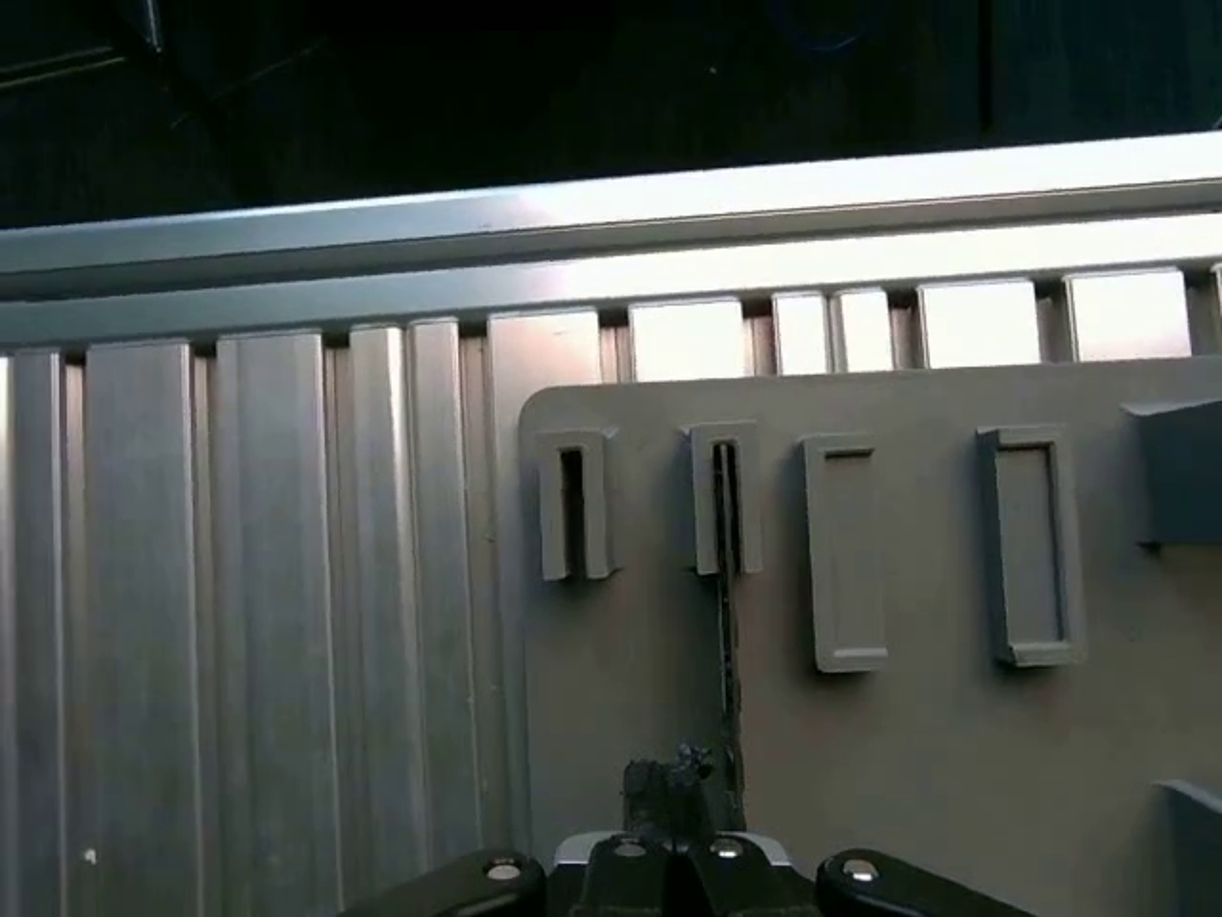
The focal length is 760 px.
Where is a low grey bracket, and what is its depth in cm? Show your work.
Location: (1033, 553)
Endpoints: (1024, 426), (1040, 666)
Apparent size = √((1040 − 1024)² + (666 − 426)²) = 241 px
Physical size ≈ 5.8 cm
Depth = focal length × physical size ÷ apparent size = 760 × 5.8 ÷ 241 = 18.3 cm
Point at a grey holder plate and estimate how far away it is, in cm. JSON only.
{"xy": [978, 673], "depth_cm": 19.2}
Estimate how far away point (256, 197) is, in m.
1.080
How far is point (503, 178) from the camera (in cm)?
106.2
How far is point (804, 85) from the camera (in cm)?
104.7
